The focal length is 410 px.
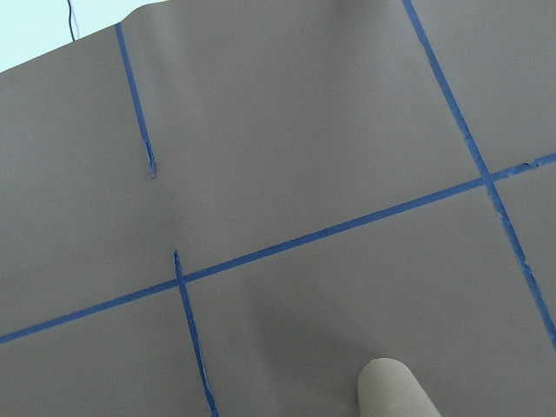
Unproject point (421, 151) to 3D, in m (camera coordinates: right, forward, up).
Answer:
(0.176, 0.498, 0.078)

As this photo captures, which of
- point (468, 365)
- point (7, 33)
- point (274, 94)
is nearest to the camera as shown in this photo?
point (468, 365)

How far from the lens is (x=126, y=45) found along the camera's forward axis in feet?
1.97

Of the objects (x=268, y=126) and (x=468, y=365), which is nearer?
(x=468, y=365)

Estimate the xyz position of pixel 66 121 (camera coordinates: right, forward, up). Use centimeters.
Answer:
(-31.2, 60.1, 13.9)

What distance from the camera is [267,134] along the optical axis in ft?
1.77

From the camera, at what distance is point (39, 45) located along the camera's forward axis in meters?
0.67

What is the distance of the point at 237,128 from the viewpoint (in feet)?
1.80

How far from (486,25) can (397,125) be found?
16.7 cm

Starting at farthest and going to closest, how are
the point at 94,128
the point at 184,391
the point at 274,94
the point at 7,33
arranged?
the point at 7,33 → the point at 94,128 → the point at 274,94 → the point at 184,391

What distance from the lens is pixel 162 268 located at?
537mm

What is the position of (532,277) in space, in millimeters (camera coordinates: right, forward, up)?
(284, 454, -69)

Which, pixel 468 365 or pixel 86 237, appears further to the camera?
pixel 86 237

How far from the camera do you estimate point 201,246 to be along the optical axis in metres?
0.53

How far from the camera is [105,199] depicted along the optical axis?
569 mm

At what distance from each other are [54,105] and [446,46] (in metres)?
0.56

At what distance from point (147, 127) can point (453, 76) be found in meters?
0.41

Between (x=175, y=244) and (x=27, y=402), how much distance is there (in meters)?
0.29

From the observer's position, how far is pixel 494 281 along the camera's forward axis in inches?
18.14

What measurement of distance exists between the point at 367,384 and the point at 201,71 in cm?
45.0

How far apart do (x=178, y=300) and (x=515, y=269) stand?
404 millimetres

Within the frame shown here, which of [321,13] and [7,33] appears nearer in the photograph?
[321,13]

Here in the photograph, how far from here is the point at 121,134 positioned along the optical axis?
1.902 feet
